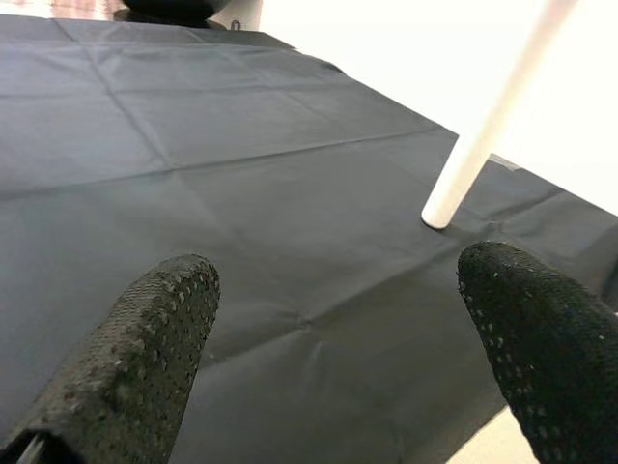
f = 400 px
From the lens, pixel column 436, row 128 is about 24 inches away.
The distance between the lens and pixel column 242, row 383 is 7 inches.
Depth-wise, of pixel column 182, row 279 and pixel column 287, row 239, the nearer is pixel column 182, row 279.
Of pixel column 290, row 366 and pixel column 329, row 309, the camera is farther from pixel column 329, row 309.
The estimated distance from pixel column 185, row 200 to pixel column 329, row 309 is 6 inches.
In this image, the depth of pixel column 185, row 200 is roughly 12 inches.
